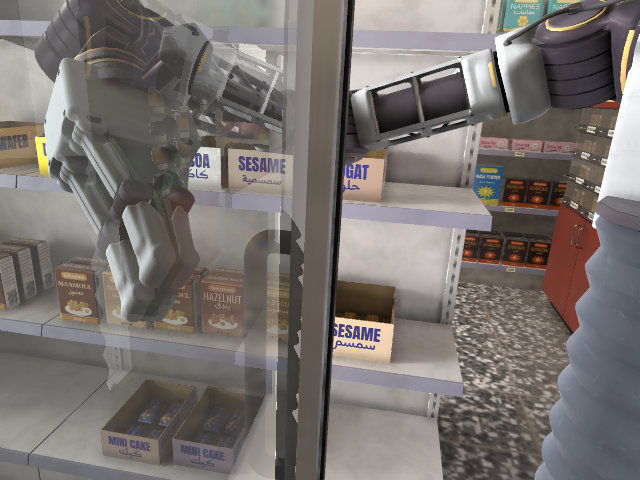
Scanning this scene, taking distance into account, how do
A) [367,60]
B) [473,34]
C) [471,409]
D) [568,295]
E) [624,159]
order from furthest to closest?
[568,295] > [471,409] > [367,60] > [473,34] > [624,159]

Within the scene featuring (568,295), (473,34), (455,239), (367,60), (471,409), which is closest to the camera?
(473,34)

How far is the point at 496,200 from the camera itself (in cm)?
334.2

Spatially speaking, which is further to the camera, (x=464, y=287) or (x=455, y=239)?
(x=464, y=287)

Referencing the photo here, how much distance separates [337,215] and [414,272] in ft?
3.795

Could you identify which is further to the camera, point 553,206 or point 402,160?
point 553,206

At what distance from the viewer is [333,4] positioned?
0.408m

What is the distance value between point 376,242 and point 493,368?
125.6cm

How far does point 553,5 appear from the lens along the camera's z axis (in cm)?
291.9

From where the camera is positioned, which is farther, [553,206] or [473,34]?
[553,206]

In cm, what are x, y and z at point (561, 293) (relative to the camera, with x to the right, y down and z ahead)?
(149.1, 33.0, 281.1)

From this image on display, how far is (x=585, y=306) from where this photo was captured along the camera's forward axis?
1.673 feet

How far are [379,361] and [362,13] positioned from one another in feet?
3.451

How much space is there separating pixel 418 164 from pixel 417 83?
858 mm

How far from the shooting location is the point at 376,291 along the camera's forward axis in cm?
160.0

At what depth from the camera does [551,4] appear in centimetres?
292.0

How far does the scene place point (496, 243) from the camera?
335.7 centimetres

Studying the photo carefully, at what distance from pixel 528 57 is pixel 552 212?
304.5cm

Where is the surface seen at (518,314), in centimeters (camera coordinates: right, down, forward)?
(130.8, 49.1, 299.9)

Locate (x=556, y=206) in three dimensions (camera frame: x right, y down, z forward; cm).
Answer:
(170.5, -24.2, 328.2)

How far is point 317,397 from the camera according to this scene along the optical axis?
53.7cm

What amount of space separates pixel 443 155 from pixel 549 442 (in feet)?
3.373

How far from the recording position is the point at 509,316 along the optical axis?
2.965 m
